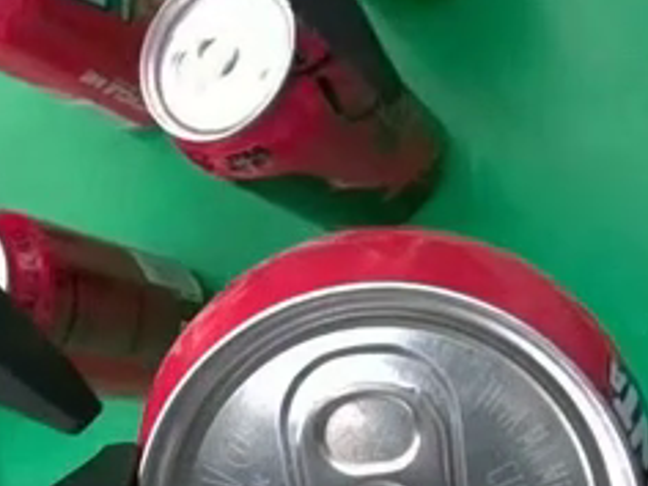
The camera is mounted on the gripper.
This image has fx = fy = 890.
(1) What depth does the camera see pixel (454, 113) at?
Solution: Approximately 14.5 inches
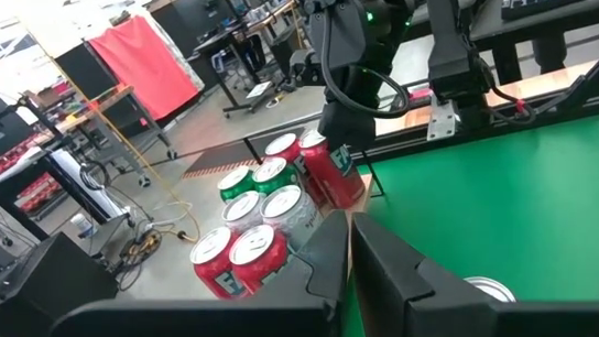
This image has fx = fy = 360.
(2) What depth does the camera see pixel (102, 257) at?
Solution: Approximately 114.8 inches
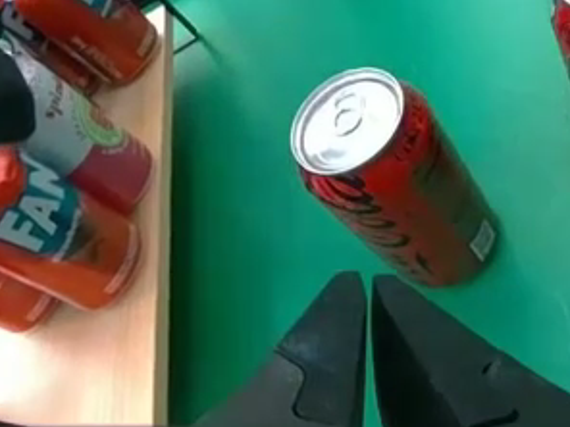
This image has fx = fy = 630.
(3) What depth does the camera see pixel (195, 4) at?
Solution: Approximately 24.6 inches
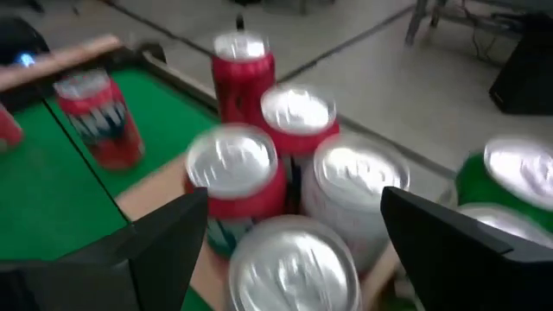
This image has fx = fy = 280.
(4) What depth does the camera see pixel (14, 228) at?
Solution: Approximately 12.6 inches
